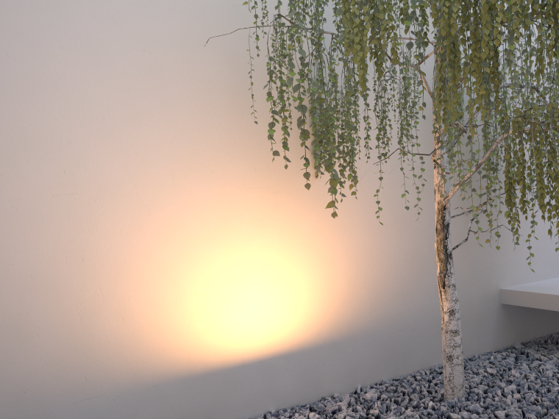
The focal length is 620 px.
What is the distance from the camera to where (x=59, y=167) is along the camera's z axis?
9.87 feet

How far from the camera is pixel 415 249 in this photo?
12.0ft

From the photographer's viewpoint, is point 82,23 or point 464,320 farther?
point 464,320

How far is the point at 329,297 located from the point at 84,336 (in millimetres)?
1126

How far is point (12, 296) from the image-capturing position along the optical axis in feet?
9.63

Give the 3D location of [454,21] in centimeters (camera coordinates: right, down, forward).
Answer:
(54, -62, 201)

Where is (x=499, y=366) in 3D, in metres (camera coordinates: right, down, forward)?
(1.28, 0.94, 3.50)

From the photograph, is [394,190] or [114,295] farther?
[394,190]

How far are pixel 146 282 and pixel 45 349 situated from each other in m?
0.45

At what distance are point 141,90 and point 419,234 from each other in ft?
5.35

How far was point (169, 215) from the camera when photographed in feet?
10.4

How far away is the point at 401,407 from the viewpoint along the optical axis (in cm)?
304

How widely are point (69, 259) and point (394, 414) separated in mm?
1579

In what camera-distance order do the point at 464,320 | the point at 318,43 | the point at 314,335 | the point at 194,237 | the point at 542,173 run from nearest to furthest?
the point at 542,173
the point at 318,43
the point at 194,237
the point at 314,335
the point at 464,320

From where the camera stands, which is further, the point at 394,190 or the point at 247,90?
the point at 394,190

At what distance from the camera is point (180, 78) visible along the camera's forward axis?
10.5 feet

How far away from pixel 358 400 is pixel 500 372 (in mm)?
836

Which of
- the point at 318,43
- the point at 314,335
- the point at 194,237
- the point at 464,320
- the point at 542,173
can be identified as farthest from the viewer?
the point at 464,320

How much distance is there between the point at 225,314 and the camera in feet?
10.6

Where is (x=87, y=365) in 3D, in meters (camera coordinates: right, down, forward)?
(-0.77, 0.68, 3.02)

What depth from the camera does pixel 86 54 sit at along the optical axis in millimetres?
3059

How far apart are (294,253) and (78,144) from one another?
106 centimetres

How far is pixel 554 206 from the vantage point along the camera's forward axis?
2.23 m
